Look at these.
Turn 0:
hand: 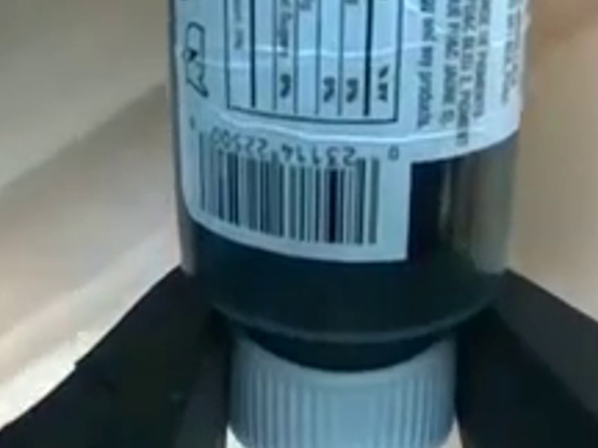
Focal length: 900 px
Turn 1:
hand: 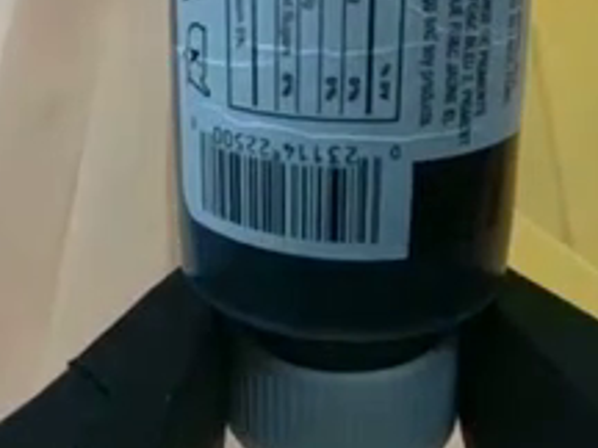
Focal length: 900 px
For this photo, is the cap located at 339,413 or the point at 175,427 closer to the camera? the point at 175,427
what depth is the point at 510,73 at 0.083 m
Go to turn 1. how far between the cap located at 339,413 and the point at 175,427 0.027 m
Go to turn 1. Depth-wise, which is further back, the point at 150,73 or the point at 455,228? the point at 150,73
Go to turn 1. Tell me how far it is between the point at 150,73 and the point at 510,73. 0.286 m
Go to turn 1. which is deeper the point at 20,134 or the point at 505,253 the point at 20,134
